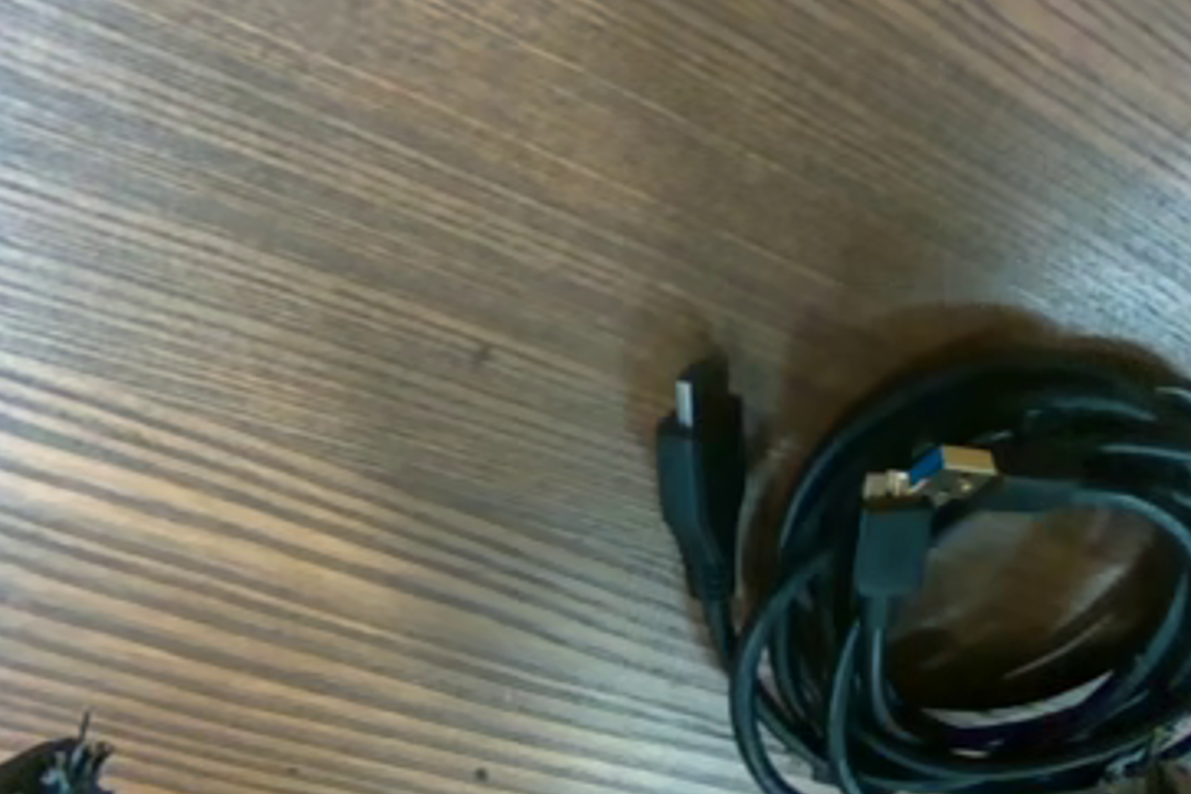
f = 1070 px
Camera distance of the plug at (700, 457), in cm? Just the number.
20.2
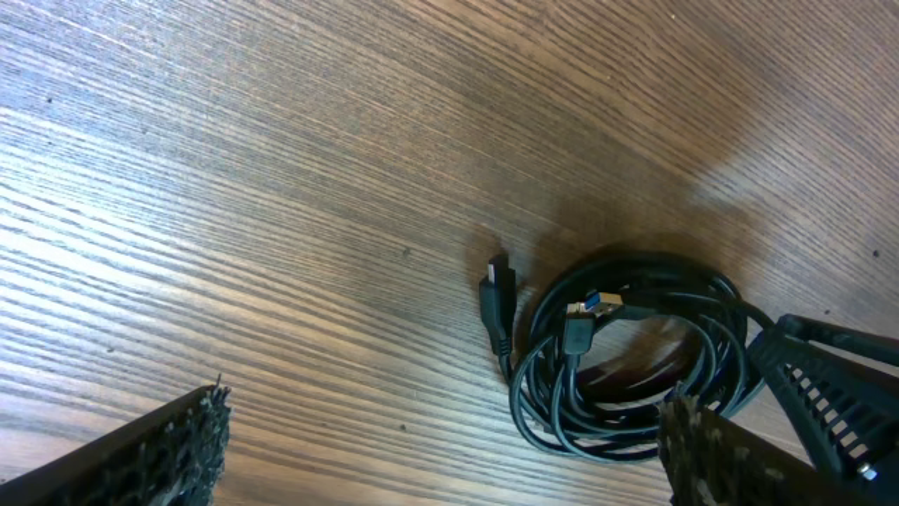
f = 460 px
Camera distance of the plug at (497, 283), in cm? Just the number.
20.7
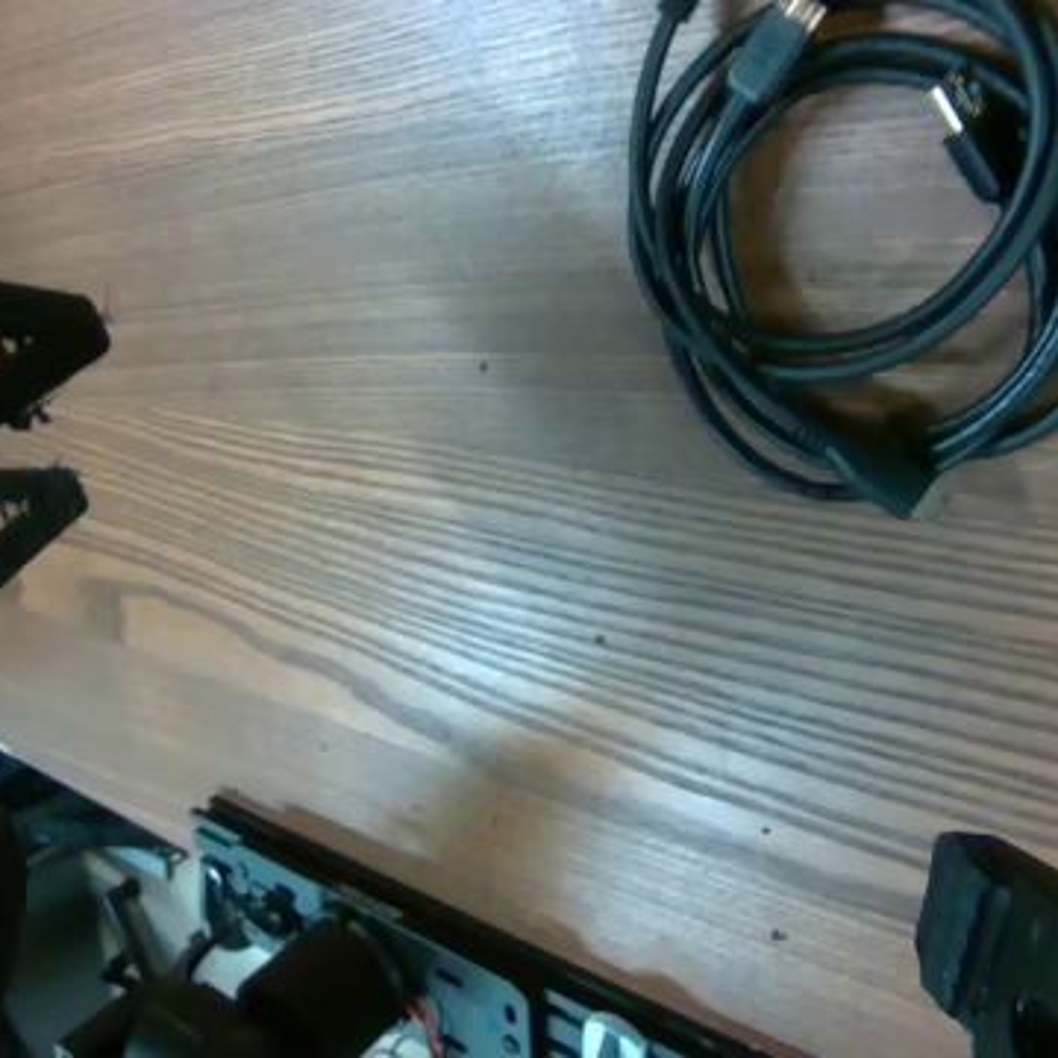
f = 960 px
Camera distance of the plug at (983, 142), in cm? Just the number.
22.6
